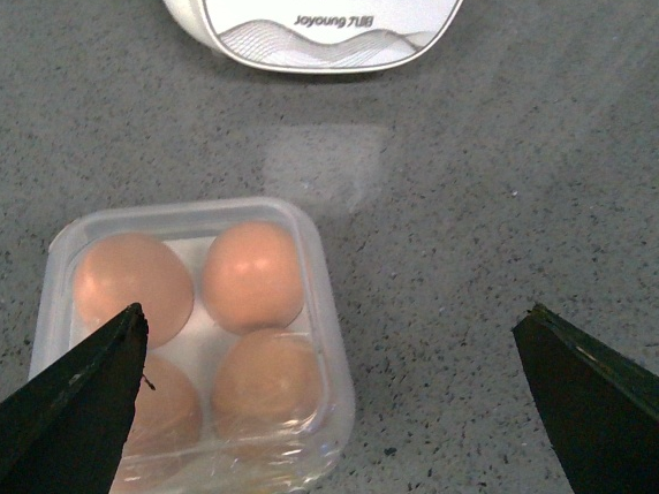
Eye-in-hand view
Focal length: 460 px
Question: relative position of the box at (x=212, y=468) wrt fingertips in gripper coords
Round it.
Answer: left: 3 cm / down: 7 cm / forward: 1 cm

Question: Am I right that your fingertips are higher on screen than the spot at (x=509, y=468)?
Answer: yes

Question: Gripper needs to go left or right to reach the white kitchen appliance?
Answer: right

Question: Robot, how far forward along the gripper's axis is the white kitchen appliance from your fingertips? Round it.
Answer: 21 cm

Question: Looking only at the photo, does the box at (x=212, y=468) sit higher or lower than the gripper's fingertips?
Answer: lower

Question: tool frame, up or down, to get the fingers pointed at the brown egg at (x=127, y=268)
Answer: down

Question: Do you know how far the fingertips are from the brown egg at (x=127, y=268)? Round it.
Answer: 9 cm

